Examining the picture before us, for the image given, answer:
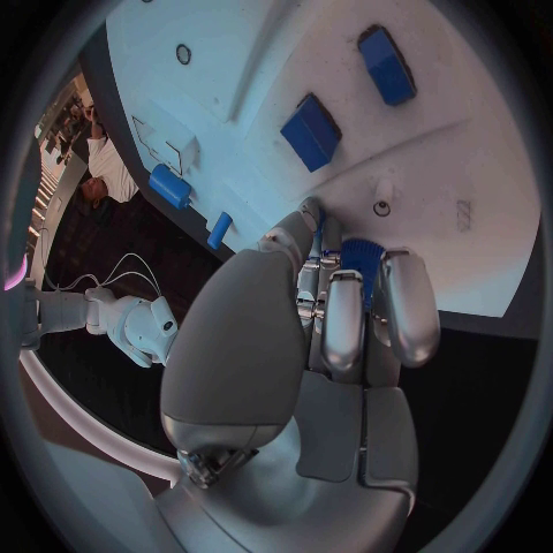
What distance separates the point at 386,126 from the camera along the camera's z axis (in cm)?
4.4

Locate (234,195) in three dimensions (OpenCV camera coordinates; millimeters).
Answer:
(-47, -70, 156)

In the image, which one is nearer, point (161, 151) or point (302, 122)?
point (302, 122)

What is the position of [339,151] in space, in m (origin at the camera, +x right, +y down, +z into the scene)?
(0.030, -0.050, 0.065)

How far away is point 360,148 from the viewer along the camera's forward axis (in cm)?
5.8

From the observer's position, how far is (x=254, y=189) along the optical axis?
13.6 centimetres

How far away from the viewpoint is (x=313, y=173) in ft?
0.28

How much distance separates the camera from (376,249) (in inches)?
4.31

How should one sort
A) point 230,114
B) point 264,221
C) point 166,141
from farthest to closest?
point 264,221
point 166,141
point 230,114

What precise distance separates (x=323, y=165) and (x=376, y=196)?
40 mm

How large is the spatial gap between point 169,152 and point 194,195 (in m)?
0.10

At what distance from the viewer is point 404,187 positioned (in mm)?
63

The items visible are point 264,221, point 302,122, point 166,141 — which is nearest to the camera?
point 302,122

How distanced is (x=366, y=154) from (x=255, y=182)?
0.09 metres

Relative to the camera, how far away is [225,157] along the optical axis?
116mm

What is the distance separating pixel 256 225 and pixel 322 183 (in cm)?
10.9

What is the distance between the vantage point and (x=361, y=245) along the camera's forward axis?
0.380ft

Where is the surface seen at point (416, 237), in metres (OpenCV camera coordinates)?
(0.093, -0.022, 0.081)

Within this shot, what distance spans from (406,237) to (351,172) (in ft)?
0.18

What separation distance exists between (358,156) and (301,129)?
3.2 cm

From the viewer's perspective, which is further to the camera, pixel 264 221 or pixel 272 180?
pixel 264 221

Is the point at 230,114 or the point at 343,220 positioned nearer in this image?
the point at 230,114

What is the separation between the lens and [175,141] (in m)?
0.10
